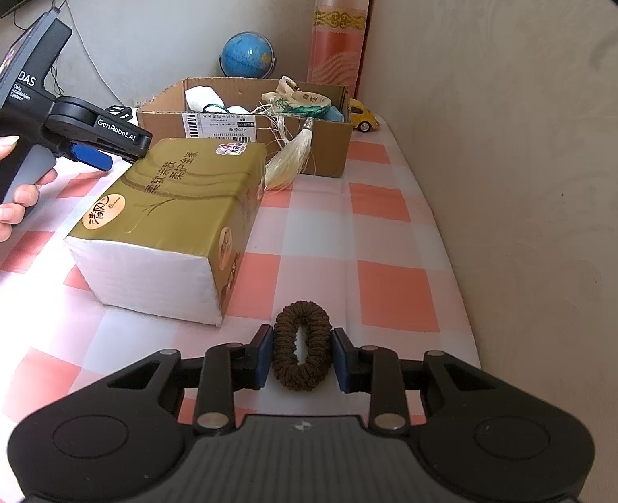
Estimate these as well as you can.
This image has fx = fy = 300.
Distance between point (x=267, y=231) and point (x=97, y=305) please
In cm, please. About 14 centimetres.
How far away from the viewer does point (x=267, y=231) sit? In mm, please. About 235 millimetres.
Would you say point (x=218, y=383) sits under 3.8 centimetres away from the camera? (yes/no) No.
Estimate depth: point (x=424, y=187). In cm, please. About 31 centimetres.
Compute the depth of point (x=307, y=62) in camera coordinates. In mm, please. About 1071 millimetres.
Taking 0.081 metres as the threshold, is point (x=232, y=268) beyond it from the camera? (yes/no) Yes.
